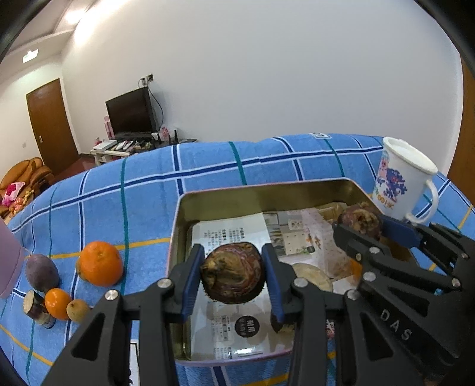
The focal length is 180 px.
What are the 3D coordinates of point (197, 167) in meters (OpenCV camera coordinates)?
(-0.045, -0.045, 0.226)

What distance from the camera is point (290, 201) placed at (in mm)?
205

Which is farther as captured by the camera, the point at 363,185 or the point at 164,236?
the point at 363,185

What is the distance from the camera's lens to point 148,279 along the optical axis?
0.15m

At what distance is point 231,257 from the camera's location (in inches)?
4.02

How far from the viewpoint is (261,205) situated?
20.4cm

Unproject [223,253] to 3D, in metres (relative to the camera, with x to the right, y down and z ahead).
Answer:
(-0.005, 0.030, 0.105)

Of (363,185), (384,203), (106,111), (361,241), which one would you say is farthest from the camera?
(106,111)

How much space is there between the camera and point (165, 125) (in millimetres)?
1514

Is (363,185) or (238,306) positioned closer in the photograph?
(238,306)

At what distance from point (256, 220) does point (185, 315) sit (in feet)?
0.49

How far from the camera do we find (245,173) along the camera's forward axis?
227mm

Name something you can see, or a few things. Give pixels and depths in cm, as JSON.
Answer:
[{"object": "paper-lined tin", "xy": [267, 193], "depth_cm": 19.1}]

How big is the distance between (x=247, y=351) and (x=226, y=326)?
2.7cm

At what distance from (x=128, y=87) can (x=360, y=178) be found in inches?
83.69

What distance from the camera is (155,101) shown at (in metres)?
1.37

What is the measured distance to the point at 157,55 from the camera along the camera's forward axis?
108.5cm

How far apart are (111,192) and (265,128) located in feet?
3.78
